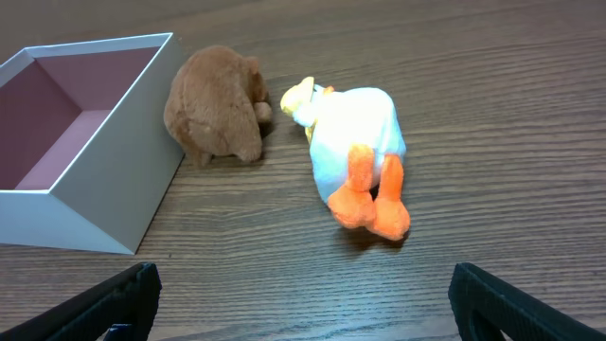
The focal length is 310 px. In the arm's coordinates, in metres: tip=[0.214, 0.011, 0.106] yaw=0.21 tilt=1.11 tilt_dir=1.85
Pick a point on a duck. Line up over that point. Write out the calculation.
Duck: at (347, 118)
Going straight down, the gripper lands: below the picture
Error right in the picture ~ 0.025 m
Error up in the picture ~ 0.131 m
Picture right, in the arm's axes = (cos(yaw), sin(yaw)) = (cos(0.21), sin(0.21)) = (0.978, 0.208)
Picture up, in the arm's axes = (-sin(yaw), cos(yaw)) = (-0.208, 0.978)
Move = error right * picture right + error up * picture up = 0.025 * (0.978, 0.208) + 0.131 * (-0.208, 0.978) = (-0.003, 0.133) m
New position = tip + move = (0.214, 0.011) + (-0.003, 0.133) = (0.211, 0.144) m
Length of the move = sqrt((-0.003)**2 + 0.133**2) = 0.133 m
Lined up before the move (within 0.02 m)? 0.133 >= 0.02, so no
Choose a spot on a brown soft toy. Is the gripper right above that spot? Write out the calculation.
Brown soft toy: at (218, 108)
Going straight down, the gripper lands: below the picture
Error right in the picture ~ -0.080 m
Error up in the picture ~ 0.170 m
Picture right, in the arm's axes = (cos(yaw), sin(yaw)) = (cos(0.21), sin(0.21)) = (0.978, 0.208)
Picture up, in the arm's axes = (-sin(yaw), cos(yaw)) = (-0.208, 0.978)
Move = error right * picture right + error up * picture up = -0.080 * (0.978, 0.208) + 0.170 * (-0.208, 0.978) = (-0.114, 0.150) m
New position = tip + move = (0.214, 0.011) + (-0.114, 0.150) = (0.100, 0.161) m
Length of the move = sqrt((-0.114)**2 + 0.150**2) = 0.188 m
Lined up (within 0.02 m)? 0.188 >= 0.02, so no
